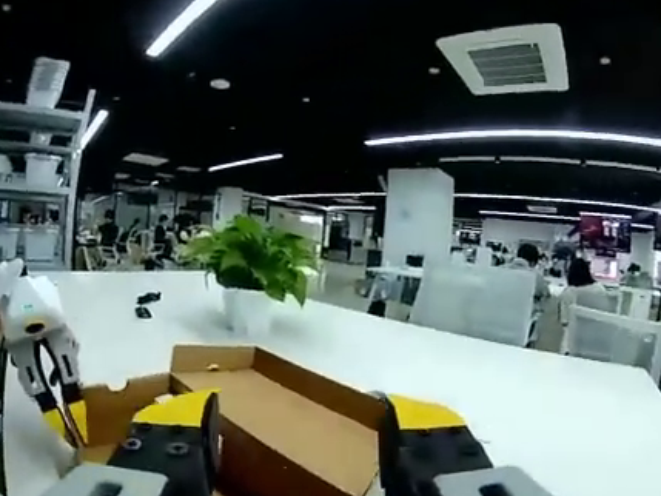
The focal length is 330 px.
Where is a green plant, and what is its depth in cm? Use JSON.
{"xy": [253, 256], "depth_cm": 86.2}
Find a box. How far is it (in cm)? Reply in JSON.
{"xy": [298, 430], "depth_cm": 31.2}
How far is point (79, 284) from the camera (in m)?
1.286
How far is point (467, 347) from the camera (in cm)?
86.4
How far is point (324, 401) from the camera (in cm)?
40.0
